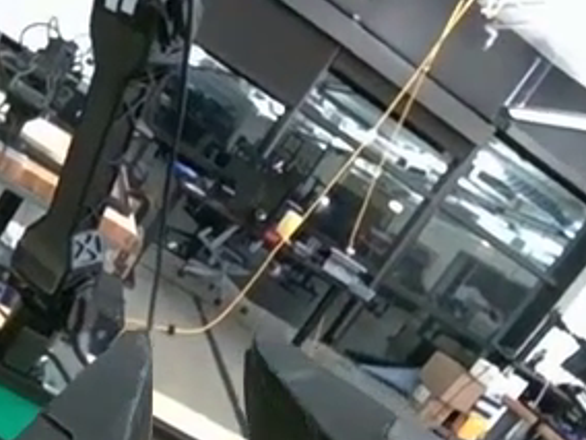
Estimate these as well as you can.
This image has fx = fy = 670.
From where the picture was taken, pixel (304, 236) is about 13.5 feet away.
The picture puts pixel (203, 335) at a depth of 13.1 feet.
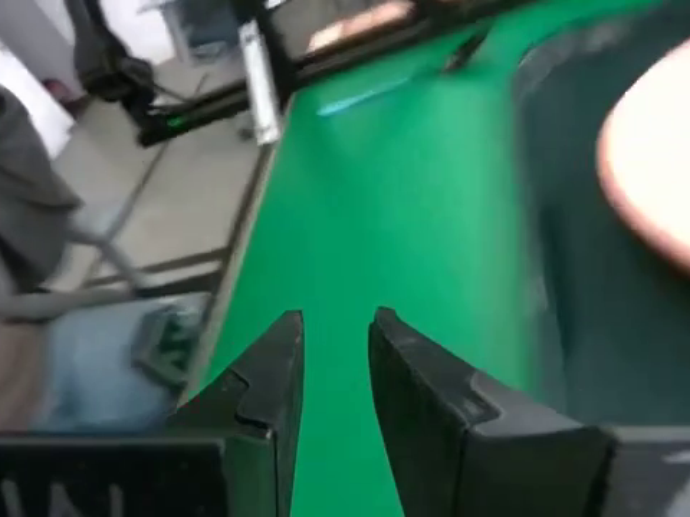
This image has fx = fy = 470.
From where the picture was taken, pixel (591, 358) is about 0.8 feet away.
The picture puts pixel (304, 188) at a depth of 1.5 feet.
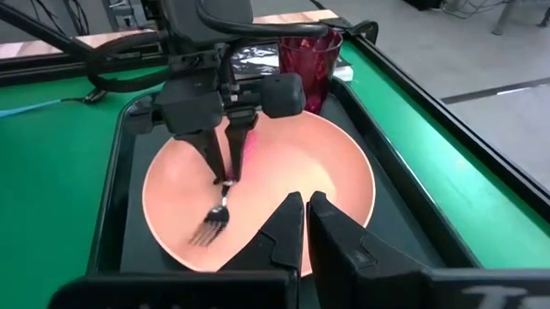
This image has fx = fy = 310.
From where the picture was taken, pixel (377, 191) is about 1.2 feet away.
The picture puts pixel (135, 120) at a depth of 0.9 feet.
